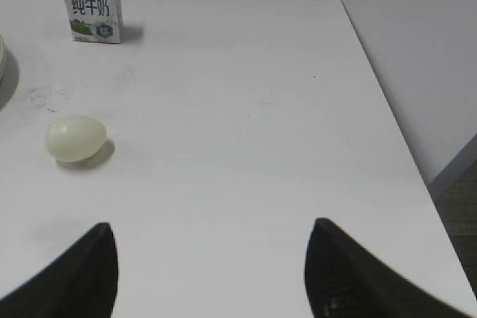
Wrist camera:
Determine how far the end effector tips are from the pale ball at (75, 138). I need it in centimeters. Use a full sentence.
Measured from the fingertips, the pale ball at (75, 138) is 30.3 centimeters away.
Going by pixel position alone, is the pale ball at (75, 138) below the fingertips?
No.
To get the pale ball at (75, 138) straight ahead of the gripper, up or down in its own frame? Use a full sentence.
To aim directly at the pale ball at (75, 138), the end effector must shift, in its own frame, down.
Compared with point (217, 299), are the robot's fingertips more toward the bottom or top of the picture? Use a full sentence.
The robot's fingertips are nearer the top of the picture than point (217, 299).
